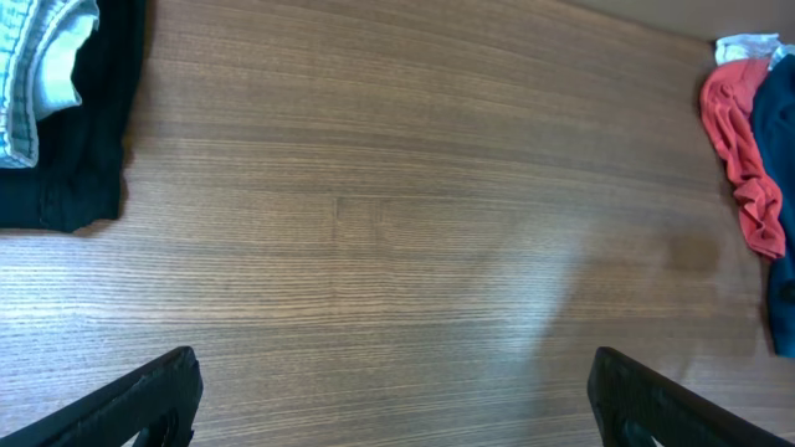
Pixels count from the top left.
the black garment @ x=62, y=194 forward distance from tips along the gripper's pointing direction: 0.158 m
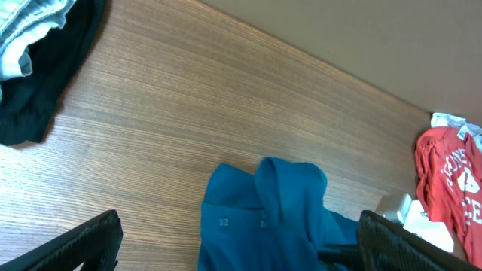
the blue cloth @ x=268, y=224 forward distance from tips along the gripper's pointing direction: 0.191 m
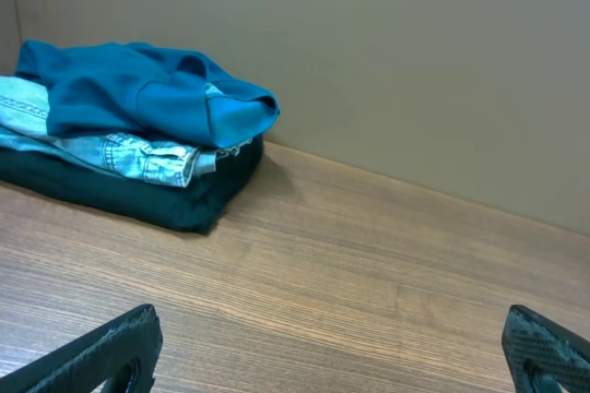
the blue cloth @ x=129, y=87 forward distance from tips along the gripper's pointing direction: 0.316 m
